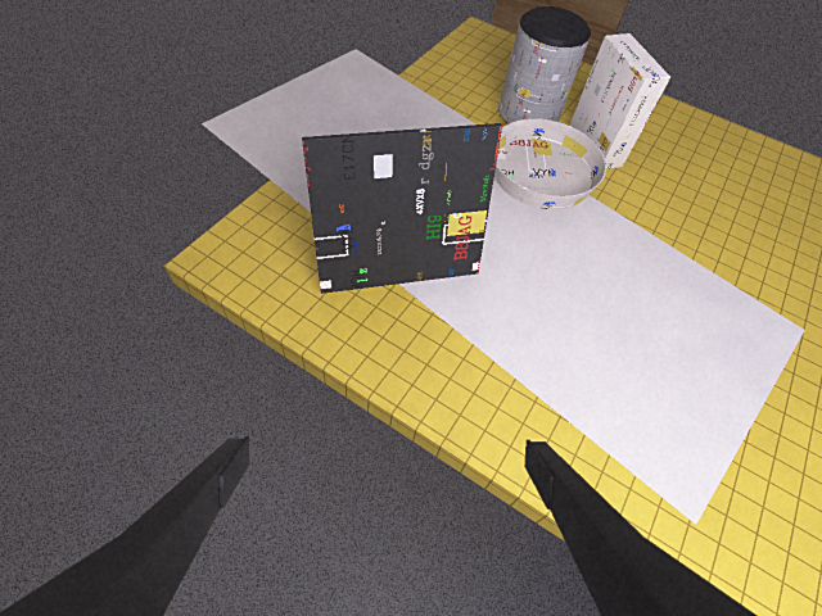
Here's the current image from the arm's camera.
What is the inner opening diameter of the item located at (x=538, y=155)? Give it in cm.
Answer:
12.0 centimeters.
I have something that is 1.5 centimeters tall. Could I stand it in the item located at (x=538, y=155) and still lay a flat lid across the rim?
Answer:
Yes.
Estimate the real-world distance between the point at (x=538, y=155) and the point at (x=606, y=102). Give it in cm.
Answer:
8.5 centimeters.
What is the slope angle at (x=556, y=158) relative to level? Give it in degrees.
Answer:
0°.
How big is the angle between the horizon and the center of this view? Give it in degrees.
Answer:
56°.
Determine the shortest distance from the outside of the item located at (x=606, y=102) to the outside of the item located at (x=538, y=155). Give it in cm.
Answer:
0.6 centimeters.
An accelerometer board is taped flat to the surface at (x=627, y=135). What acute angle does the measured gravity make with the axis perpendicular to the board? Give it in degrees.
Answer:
90°.
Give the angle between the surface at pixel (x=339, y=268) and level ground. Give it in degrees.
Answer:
77°.
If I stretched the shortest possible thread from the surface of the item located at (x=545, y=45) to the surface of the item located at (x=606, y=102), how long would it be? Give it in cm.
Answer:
1.4 centimeters.
